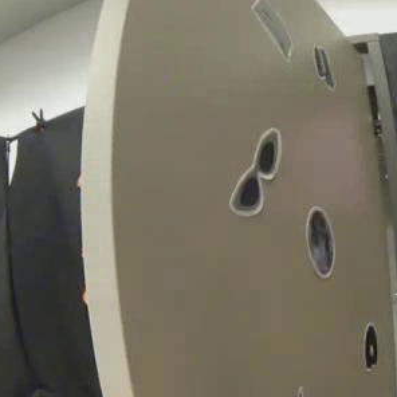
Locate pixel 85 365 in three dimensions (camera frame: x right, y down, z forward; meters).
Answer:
(-0.327, 0.487, 1.088)

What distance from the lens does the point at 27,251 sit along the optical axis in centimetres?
126.6

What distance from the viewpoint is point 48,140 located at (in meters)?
1.366

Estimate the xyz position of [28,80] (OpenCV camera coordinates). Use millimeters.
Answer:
(-735, -612, 1727)

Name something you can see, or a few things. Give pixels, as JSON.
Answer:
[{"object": "white shoe cabinet door", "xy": [199, 260]}]

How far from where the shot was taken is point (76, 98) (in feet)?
4.928

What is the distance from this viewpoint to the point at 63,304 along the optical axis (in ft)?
3.816

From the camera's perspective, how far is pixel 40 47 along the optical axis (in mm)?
1800

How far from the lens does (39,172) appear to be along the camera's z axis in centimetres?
133.9

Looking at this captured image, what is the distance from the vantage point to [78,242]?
3.885 feet

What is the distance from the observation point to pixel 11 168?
55.76 inches
